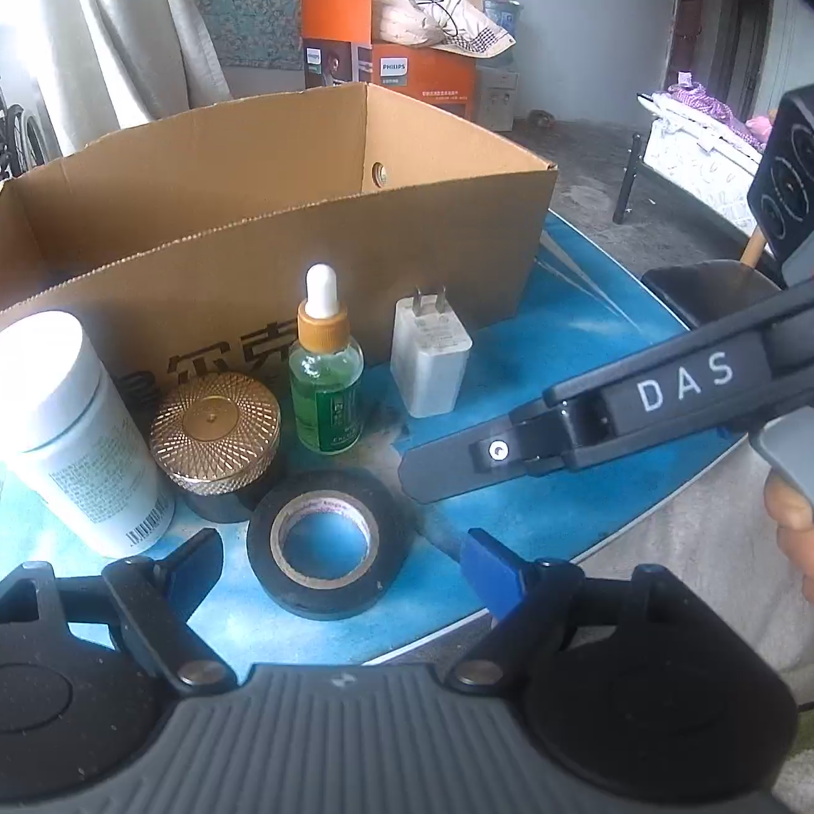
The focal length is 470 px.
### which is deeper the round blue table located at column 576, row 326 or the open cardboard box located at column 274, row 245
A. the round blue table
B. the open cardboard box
A.

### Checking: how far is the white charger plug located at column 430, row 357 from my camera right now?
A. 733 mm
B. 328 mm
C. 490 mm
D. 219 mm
D.

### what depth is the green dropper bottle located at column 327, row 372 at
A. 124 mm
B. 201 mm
B.

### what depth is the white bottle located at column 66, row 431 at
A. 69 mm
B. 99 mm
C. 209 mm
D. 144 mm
D.

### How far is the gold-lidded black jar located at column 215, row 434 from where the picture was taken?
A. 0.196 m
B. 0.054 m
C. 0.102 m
A.

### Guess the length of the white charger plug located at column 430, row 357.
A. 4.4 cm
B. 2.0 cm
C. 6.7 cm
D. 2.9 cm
C.

